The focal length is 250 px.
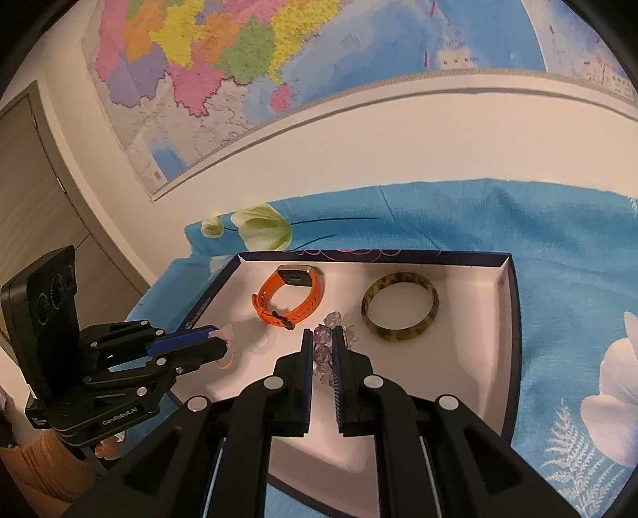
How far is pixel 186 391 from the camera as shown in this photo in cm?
20.2

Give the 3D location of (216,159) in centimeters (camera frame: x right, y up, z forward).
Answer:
(-16.4, 18.4, 33.0)

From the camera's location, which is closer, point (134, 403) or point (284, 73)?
point (134, 403)

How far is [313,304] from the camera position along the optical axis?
21.5 cm

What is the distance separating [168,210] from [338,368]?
2.040 feet

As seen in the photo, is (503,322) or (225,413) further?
(503,322)

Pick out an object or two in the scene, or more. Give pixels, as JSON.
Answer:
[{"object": "clear crystal bracelet", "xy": [324, 353]}]

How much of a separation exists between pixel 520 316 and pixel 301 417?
0.131m

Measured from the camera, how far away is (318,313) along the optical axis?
0.216m

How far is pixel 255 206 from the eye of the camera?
36.5 centimetres

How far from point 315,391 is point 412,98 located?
26.2 centimetres

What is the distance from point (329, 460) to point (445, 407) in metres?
0.100

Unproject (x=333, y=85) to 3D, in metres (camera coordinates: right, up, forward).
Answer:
(0.013, 0.189, 0.190)

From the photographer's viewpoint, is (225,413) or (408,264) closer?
(225,413)

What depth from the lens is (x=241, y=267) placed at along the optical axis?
11.98 inches

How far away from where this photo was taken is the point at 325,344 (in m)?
0.124

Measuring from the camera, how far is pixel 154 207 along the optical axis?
1.809 feet

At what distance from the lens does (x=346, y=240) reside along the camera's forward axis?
11.49 inches
